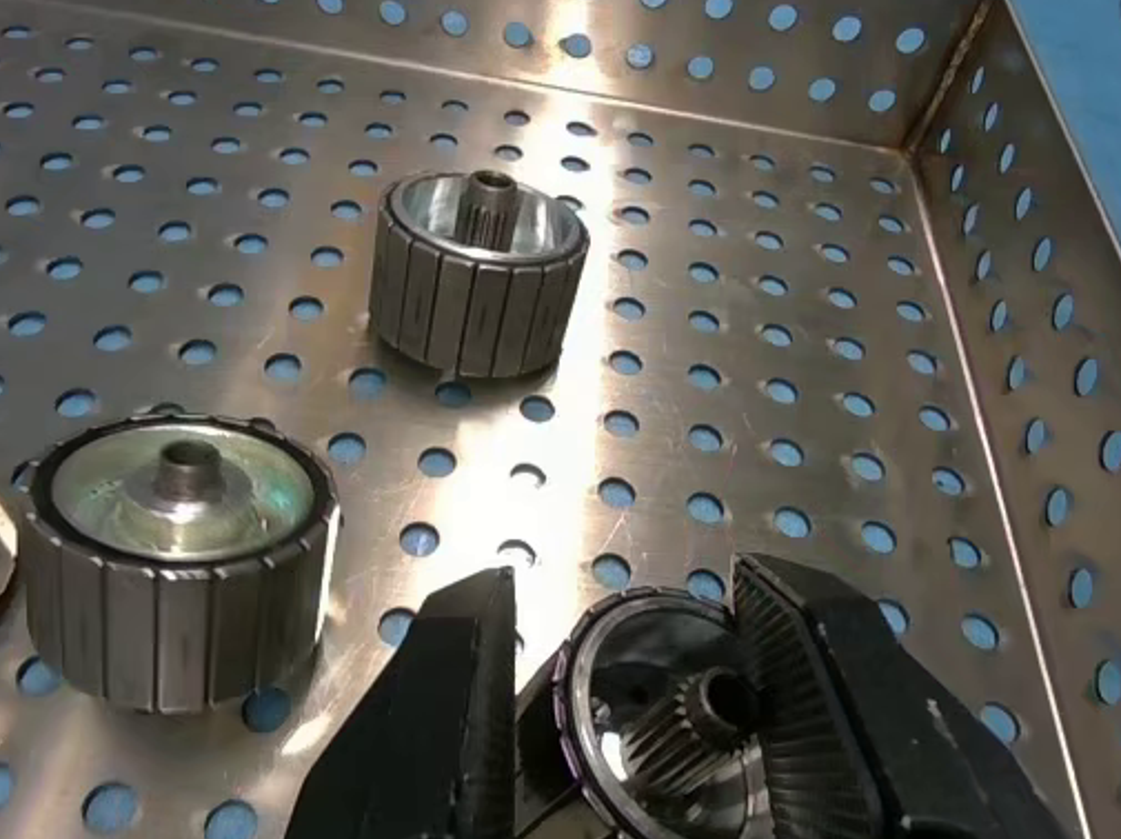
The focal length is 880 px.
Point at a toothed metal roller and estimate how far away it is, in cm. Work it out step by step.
Location: (178, 531)
Opposite edges: (25, 563), (329, 563)
Apparent size = 329 - 25 = 304 px
Real size ≈ 3.6 cm
Distance from the camera = focal length × real size / apparent size = 880 × 3.6 / 304 = 10.4 cm
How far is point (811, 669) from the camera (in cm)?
7.8
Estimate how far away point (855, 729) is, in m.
0.070
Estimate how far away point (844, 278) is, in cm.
20.5
